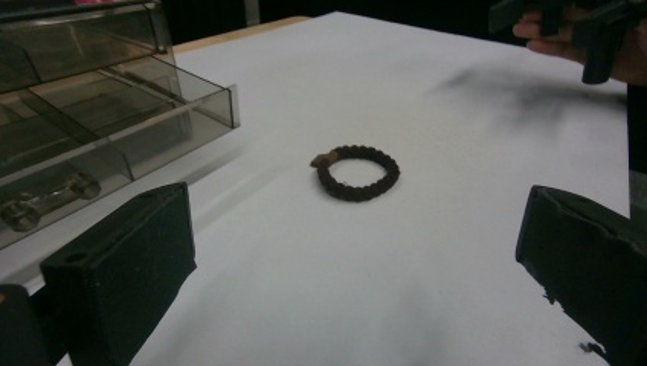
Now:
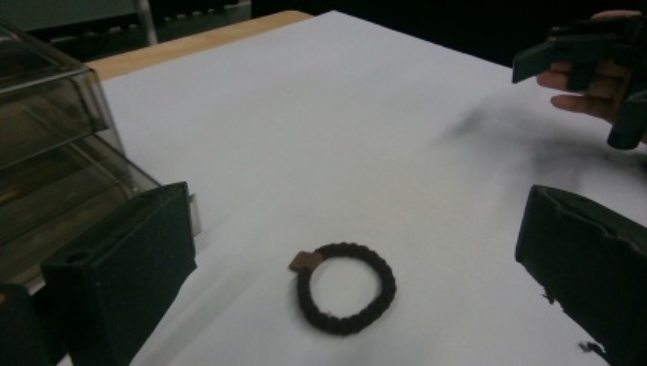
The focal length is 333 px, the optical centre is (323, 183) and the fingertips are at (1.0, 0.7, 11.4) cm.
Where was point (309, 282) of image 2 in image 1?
[327, 167]
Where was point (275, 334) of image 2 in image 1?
[301, 201]
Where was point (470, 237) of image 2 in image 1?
[464, 146]
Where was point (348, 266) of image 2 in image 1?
[360, 163]
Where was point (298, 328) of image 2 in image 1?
[320, 198]
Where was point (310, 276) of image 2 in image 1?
[328, 167]
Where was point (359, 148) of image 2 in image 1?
[364, 95]
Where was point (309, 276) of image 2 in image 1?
[327, 167]
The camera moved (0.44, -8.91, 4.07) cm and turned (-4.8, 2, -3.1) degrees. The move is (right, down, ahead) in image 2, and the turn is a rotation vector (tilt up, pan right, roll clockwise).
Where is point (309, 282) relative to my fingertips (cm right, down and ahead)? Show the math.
Same point in image 1: (327, 167)
Lens distortion: small
Corrected for the turn = (327, 167) rotated by (4.8, -2, 3.1) degrees = (317, 139)
Parallax in y = 139 - 282 = -143 px
Pixels from centre = 139 - 183 = -44 px
Depth = (focal length * move down - pixels from centre * move ahead) / parallax = (333 * (-8.91) - (-44) * 4.07) / (-143) = (-2967.03 - (-179.08)) / (-143) = -2787.95 / (-143) = 19.5 cm
Right of the camera = (x - centre x) * depth / focal length = (309 - 323) * 19.5 / 333 = -0.8 cm
Down from the camera = (y - centre y) * depth / focal length = (282 - 183) * 19.5 / 333 = 5.8 cm
Offset = (right, down, depth) - fingertips = (-0.8, 5.8, 19.5) - (1.0, 0.7, 11.4) = (-1.8, 5.1, 8.1) cm
Between the fingers? no
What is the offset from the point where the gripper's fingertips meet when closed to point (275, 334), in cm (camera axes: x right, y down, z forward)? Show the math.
Same point in image 1: (301, 201)
Lens distortion: small
Corrected for the turn = (301, 201) rotated by (4.8, -2, 3.1) degrees = (289, 172)
Parallax in y = 172 - 334 = -162 px
Pixels from centre = 172 - 183 = -11 px
Depth = (focal length * move down - pixels from centre * move ahead) / parallax = (333 * (-8.91) - (-11) * 4.07) / (-162) = (-2967.03 - (-44.77)) / (-162) = -2922.26 / (-162) = 18.0 cm
Right of the camera = (x - centre x) * depth / focal length = (275 - 323) * 18.0 / 333 = -2.6 cm
Down from the camera = (y - centre y) * depth / focal length = (334 - 183) * 18.0 / 333 = 8.2 cm
Offset = (right, down, depth) - fingertips = (-2.6, 8.2, 18.0) - (1.0, 0.7, 11.4) = (-3.6, 7.5, 6.6) cm
Between the fingers? no
